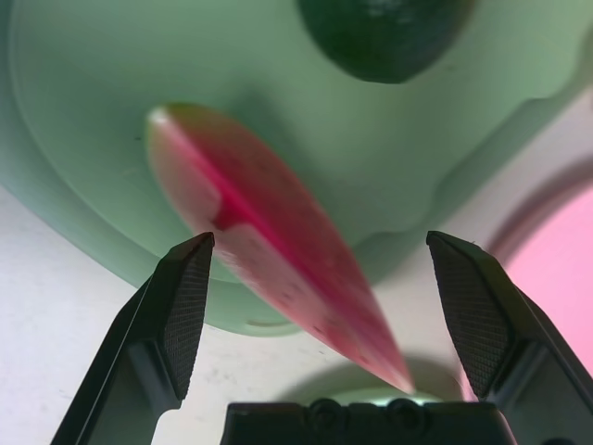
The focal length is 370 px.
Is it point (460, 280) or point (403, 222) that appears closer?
point (460, 280)

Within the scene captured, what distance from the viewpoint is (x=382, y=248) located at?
194 millimetres

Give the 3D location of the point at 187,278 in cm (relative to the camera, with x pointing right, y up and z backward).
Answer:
(-2.9, -1.6, -10.0)

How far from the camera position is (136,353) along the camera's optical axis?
0.250 feet

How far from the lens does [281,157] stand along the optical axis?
0.167 m

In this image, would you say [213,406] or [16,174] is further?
[213,406]

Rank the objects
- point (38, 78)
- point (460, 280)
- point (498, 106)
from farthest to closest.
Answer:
point (498, 106) > point (38, 78) > point (460, 280)

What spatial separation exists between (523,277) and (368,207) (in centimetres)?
10.9

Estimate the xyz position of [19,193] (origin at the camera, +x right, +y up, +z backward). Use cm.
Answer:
(-11.6, 1.2, -15.4)

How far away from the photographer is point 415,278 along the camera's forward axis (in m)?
0.205

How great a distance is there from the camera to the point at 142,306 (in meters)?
0.085

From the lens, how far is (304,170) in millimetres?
171

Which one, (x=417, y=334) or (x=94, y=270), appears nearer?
(x=94, y=270)

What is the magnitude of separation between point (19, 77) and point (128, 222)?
2.71 inches

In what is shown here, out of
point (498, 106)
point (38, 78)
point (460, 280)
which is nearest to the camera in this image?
point (460, 280)

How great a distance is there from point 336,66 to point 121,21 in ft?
0.287

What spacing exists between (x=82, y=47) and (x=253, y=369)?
17.5cm

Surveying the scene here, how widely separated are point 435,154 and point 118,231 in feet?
0.513

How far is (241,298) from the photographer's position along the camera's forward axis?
0.615 ft

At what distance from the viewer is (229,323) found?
192 millimetres

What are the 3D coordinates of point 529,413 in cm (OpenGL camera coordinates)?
(5.1, -4.1, -7.7)

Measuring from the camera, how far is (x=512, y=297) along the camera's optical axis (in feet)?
0.280

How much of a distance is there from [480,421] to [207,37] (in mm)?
152
